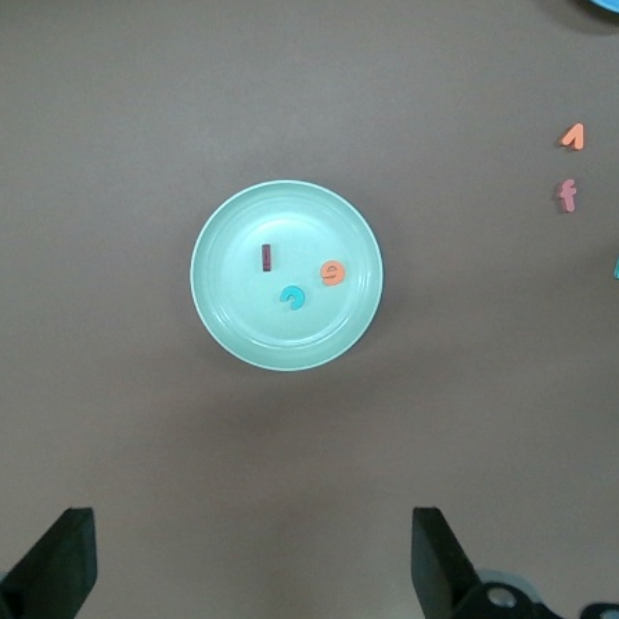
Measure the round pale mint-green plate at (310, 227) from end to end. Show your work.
True span ≈ 19.7 cm
Opposite edges: (191, 275), (382, 275)
Apparent span = 382 − 191 = 191 px
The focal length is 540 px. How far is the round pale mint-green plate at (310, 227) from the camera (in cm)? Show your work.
Distance = focal length × true span / apparent span = 540 × 19.7 / 191 = 55.7 cm
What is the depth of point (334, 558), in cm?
64.1
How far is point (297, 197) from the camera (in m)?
0.548
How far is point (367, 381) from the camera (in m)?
0.600
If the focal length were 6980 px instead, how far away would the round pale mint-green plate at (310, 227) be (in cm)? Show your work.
Distance = focal length × true span / apparent span = 6980 × 19.7 / 191 = 719.9 cm
